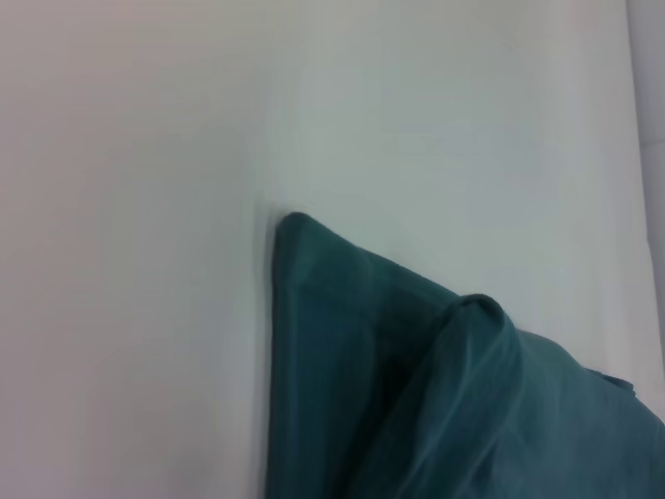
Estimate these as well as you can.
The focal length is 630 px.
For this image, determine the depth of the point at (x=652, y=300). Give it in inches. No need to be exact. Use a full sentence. The point at (x=652, y=300) is at a depth of 35 inches.
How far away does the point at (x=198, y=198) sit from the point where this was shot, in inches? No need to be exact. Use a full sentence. The camera sees the point at (x=198, y=198) at a depth of 6 inches.
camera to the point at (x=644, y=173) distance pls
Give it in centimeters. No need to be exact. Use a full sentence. From the lens, the point at (x=644, y=173) is about 101 centimeters away.
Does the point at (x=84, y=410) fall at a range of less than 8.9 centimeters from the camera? No
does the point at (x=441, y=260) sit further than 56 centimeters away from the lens No
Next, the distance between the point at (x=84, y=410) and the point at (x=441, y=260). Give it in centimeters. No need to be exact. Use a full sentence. The 3D distance between the point at (x=84, y=410) and the point at (x=441, y=260) comes to 19 centimeters.
